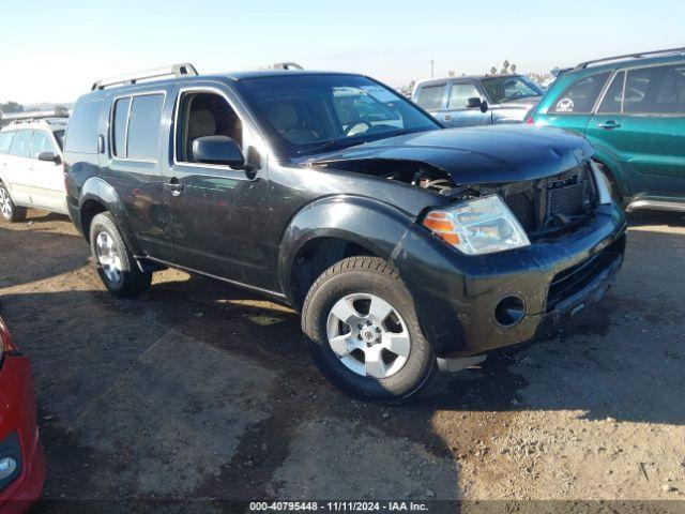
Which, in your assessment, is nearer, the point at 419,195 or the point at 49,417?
the point at 419,195

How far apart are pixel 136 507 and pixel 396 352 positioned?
1.44 m

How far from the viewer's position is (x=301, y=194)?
129 inches

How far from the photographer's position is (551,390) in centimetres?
322

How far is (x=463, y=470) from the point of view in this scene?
2.66m

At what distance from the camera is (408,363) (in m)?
3.03

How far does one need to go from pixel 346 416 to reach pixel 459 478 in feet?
2.48

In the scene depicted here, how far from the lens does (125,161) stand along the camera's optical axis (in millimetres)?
4637

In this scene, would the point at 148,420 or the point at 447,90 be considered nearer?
the point at 148,420

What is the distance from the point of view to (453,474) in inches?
104

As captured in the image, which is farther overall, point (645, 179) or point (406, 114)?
point (645, 179)

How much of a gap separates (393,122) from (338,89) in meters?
0.48

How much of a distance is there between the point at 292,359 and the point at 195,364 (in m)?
0.67

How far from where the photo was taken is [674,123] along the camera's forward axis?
5.69m

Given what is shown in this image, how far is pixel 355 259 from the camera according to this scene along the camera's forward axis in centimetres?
310

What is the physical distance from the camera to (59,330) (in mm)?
4691

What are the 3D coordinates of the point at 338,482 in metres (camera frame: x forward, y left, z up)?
(2.64, 0.02, -1.04)

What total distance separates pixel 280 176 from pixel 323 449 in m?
1.55

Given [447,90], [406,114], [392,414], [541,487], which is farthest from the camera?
[447,90]

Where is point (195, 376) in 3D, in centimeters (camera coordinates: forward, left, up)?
(374, 96, -78)

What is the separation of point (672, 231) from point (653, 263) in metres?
1.27

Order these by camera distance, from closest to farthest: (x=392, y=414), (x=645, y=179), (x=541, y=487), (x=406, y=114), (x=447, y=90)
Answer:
(x=541, y=487) < (x=392, y=414) < (x=406, y=114) < (x=645, y=179) < (x=447, y=90)

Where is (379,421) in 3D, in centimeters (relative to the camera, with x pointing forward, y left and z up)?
(308, -20, -88)
